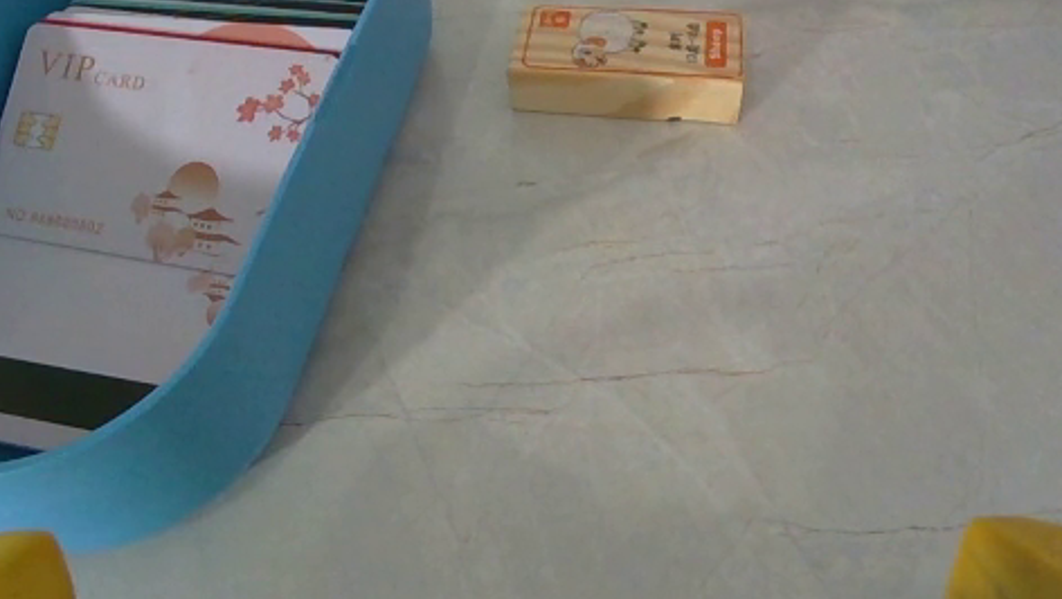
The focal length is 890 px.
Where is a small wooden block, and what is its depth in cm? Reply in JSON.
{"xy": [586, 59], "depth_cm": 23.5}
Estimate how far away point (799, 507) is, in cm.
16.8
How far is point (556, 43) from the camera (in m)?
0.240
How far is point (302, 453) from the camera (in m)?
0.182
